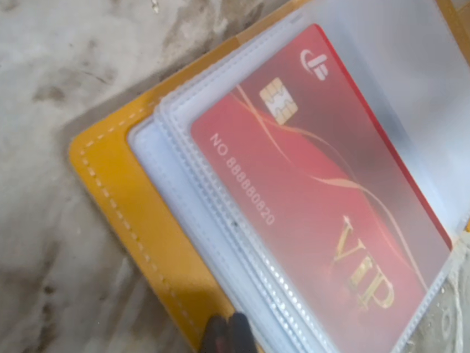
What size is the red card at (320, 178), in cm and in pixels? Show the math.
True size ≈ 8.4 cm
Edge pixels: (251, 74), (412, 316)
Apparent size = √((412 − 251)² + (316 − 74)²) = 291 px
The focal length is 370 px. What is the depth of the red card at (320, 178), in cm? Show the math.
Distance = focal length × true size / apparent size = 370 × 8.4 / 291 = 10.7 cm
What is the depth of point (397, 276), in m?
0.113
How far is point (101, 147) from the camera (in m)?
0.092
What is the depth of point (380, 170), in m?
0.117
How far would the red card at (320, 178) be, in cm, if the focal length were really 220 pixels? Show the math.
Distance = focal length × true size / apparent size = 220 × 8.4 / 291 = 6.4 cm
